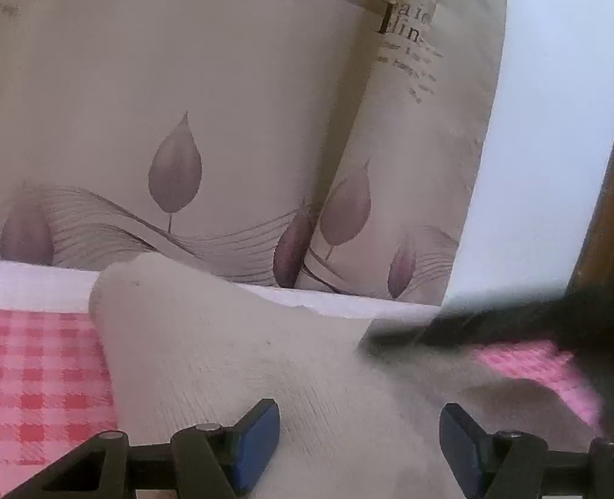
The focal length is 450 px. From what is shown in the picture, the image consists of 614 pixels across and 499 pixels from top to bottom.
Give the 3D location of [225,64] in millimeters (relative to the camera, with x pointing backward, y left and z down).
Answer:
(-405, 81, -178)

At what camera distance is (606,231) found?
86.3 centimetres

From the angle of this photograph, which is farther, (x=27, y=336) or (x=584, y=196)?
(x=584, y=196)

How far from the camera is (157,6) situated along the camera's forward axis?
35.6 cm

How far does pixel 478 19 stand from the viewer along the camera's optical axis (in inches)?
19.73

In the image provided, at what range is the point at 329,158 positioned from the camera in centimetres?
48.8

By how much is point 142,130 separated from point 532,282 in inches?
27.49

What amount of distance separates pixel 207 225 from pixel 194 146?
0.082m

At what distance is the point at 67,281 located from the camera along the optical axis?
0.355 meters

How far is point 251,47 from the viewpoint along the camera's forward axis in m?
0.410

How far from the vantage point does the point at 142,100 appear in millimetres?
382

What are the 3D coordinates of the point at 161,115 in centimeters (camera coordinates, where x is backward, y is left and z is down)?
(-39.6, 13.6, -12.7)

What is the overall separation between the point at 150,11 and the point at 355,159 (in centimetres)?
25.1

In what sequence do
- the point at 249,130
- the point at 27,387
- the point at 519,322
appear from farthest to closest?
the point at 249,130 → the point at 27,387 → the point at 519,322

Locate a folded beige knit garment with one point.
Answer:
(260,361)

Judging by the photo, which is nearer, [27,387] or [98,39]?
[27,387]

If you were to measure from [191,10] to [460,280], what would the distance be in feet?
1.716

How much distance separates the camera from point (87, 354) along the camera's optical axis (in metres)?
0.260

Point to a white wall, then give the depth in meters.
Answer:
[553,105], 0.658 meters
